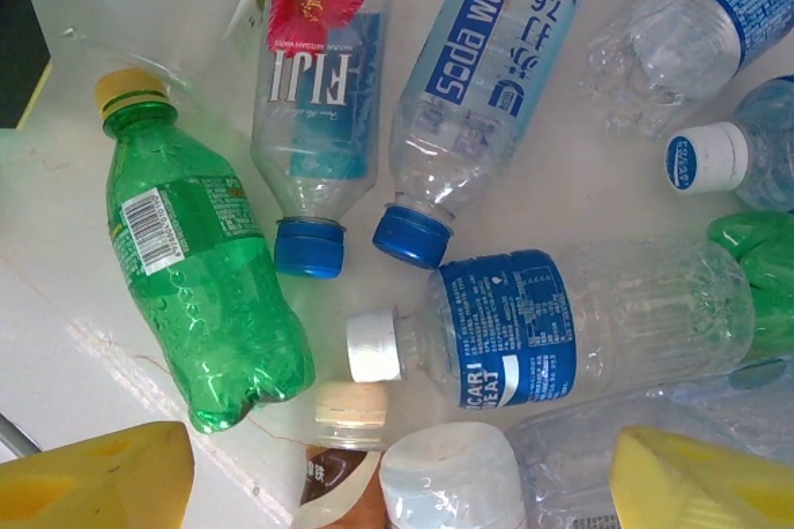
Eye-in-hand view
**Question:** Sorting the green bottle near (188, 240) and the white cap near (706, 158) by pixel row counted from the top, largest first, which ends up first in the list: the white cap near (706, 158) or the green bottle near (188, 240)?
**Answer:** The green bottle

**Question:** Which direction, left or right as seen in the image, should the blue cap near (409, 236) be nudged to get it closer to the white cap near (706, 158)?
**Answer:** Right

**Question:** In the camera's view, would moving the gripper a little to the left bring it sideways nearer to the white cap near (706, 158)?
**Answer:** No

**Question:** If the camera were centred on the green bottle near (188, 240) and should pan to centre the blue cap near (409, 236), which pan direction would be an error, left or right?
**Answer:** Left

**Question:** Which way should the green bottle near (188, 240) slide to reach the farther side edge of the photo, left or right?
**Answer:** Right

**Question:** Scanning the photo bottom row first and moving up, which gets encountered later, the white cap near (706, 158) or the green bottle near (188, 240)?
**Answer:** The white cap

